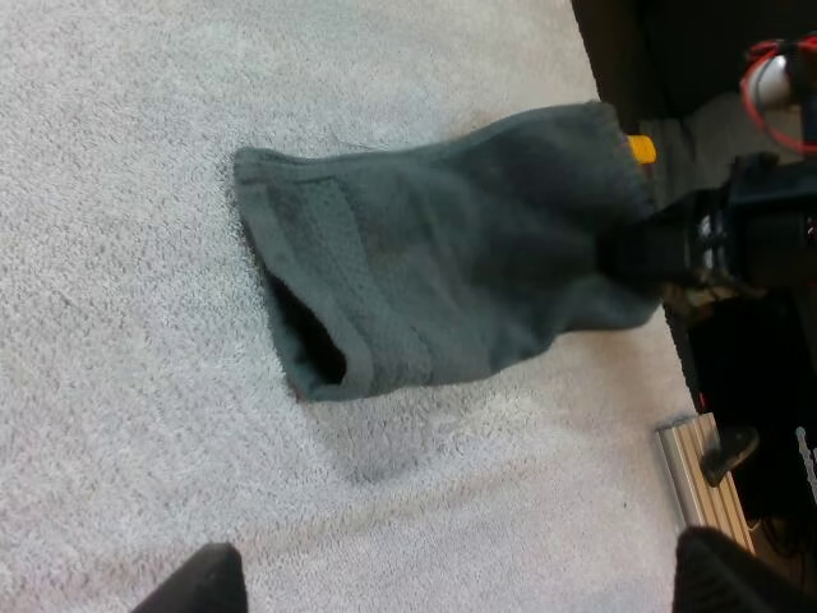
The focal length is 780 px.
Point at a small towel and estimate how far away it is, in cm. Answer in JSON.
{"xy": [435, 264], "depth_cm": 42.8}
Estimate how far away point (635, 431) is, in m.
0.580
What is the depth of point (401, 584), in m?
0.363
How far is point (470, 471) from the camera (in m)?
0.422
